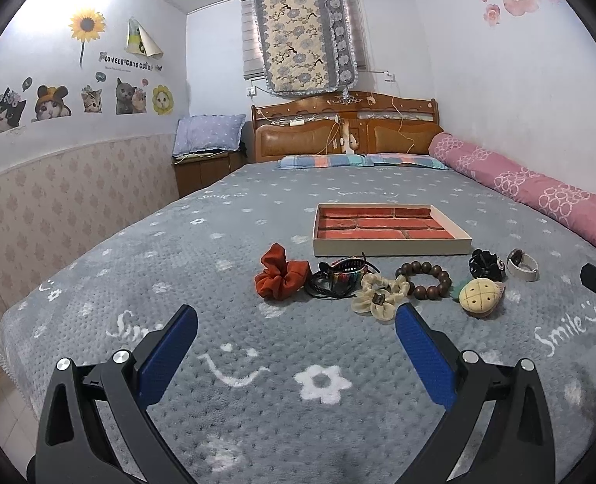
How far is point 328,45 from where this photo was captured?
166.3 cm

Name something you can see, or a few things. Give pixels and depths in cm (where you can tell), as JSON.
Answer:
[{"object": "grey fleece bed blanket", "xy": [256, 399], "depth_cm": 18.5}, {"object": "cream ruffled scrunchie", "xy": [379, 298], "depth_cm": 29.7}, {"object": "patterned band", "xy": [340, 279]}, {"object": "dark wooden bead bracelet", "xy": [425, 279]}, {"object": "shallow cream-walled cardboard tray", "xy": [392, 247], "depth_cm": 42.1}, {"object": "white-strapped watch", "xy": [522, 264]}]

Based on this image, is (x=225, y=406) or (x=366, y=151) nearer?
(x=225, y=406)

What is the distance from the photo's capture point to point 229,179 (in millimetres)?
1429

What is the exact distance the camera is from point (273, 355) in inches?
9.37

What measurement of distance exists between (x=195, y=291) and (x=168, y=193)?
76.25 inches

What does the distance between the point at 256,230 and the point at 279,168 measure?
119.7 centimetres

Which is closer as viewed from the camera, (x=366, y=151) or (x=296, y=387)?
(x=296, y=387)

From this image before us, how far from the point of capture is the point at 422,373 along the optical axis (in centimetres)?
7.7

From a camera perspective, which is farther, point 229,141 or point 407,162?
point 229,141

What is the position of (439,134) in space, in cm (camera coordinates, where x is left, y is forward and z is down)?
(-122.5, 166.8, -92.7)

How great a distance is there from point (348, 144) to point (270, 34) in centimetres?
134.8

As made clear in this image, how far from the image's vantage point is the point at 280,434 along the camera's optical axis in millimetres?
152

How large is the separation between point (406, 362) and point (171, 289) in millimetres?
353

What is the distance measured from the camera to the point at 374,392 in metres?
0.183

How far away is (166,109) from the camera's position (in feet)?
5.696

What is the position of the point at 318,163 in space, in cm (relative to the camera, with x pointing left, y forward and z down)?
(-15.1, 165.6, -56.4)

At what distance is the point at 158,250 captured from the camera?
0.492m
